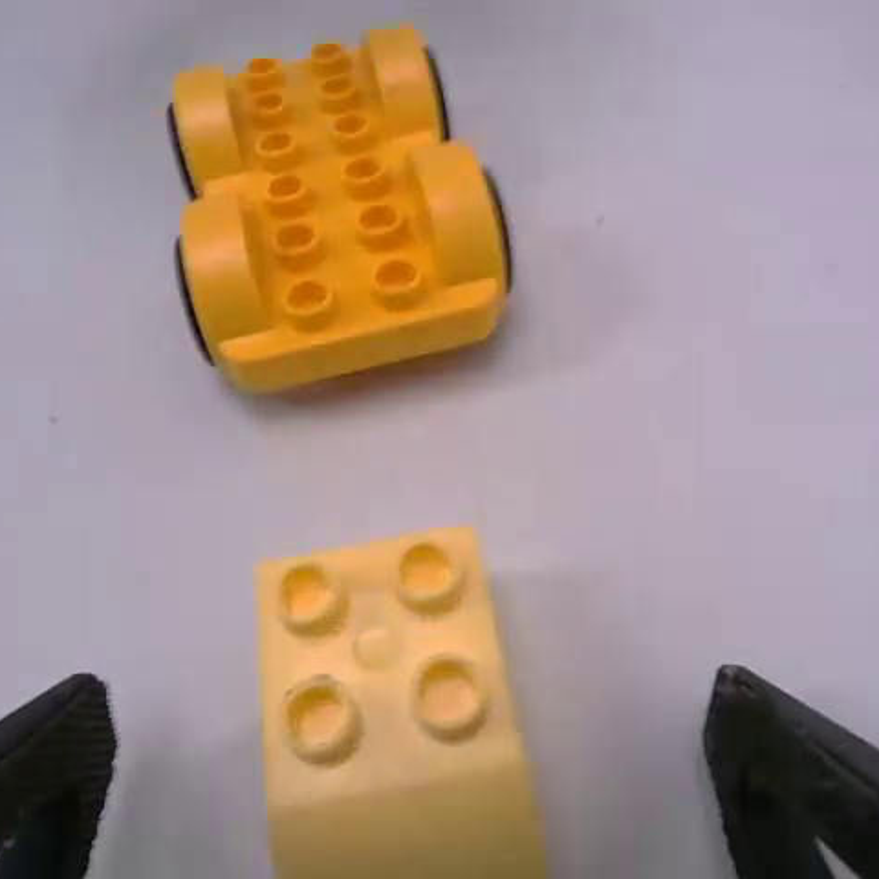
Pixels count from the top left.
Query: Give the distance from the end effector fingertips to the block @ [396, 768]. [centimetres]
Result: Around 1.4 cm, I'd say.
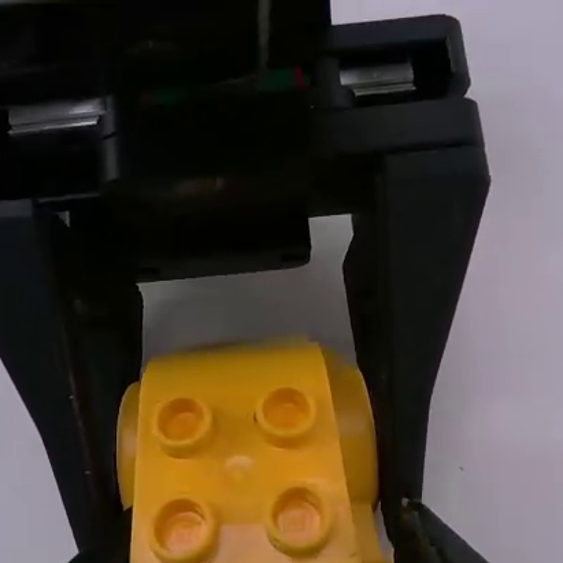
Query: Give the distance from the end effector fingertips to the small orange-yellow block @ [247, 444]. [centimetres]
Result: Around 2.0 cm, I'd say.
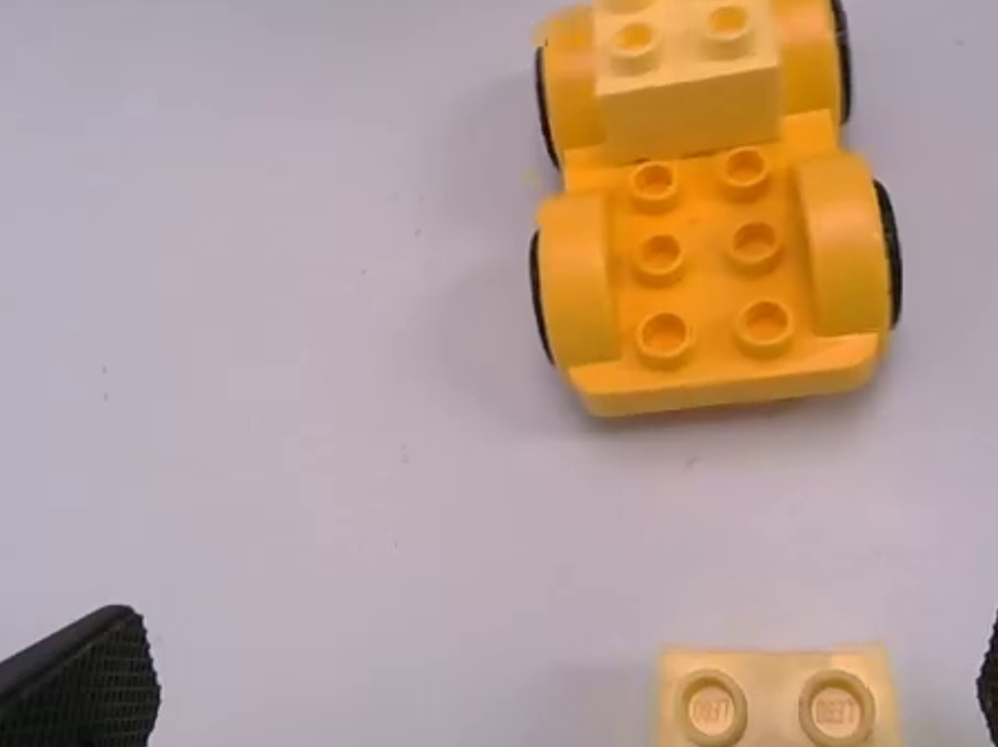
Query: Give the distance from the end effector fingertips to the pale yellow block @ [684, 18]. [centimetres]
Result: Around 11.3 cm, I'd say.
